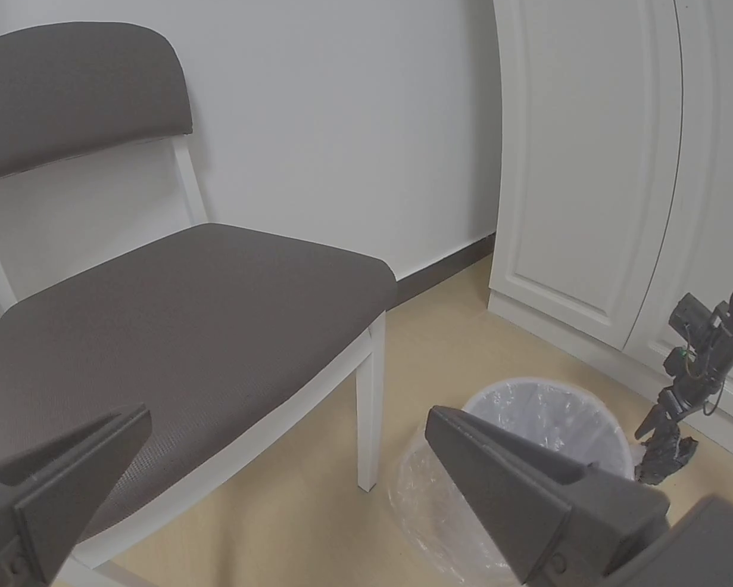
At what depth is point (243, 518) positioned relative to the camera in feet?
1.47

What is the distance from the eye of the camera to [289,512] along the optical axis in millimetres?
470

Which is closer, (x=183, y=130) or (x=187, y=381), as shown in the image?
(x=187, y=381)

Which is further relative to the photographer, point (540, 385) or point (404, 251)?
point (404, 251)

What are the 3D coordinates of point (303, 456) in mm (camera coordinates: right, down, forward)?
(-109, 325, 569)

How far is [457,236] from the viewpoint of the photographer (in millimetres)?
1092

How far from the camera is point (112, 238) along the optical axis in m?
0.41

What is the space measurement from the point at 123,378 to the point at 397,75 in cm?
82.9

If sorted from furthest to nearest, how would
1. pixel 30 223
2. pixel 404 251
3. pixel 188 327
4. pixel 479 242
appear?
1. pixel 479 242
2. pixel 404 251
3. pixel 30 223
4. pixel 188 327

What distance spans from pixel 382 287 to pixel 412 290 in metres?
0.77

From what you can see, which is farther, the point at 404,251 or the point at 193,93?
the point at 404,251

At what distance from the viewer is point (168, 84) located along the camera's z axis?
33.5 centimetres

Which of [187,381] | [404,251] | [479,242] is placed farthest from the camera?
[479,242]

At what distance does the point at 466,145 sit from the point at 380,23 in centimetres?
48.1

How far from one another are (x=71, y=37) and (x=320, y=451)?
821mm

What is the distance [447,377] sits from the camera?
0.75 metres

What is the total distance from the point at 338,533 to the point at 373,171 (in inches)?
29.99

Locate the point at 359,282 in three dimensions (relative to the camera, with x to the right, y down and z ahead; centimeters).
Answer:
(-0.6, -1.0, 27.3)

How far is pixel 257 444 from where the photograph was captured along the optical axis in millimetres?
213

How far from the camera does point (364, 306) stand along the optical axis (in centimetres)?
25.1

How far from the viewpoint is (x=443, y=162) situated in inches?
35.48

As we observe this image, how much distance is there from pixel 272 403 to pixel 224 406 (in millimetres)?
31

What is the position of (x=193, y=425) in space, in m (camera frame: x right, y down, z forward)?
(-0.090, 0.075, 0.145)
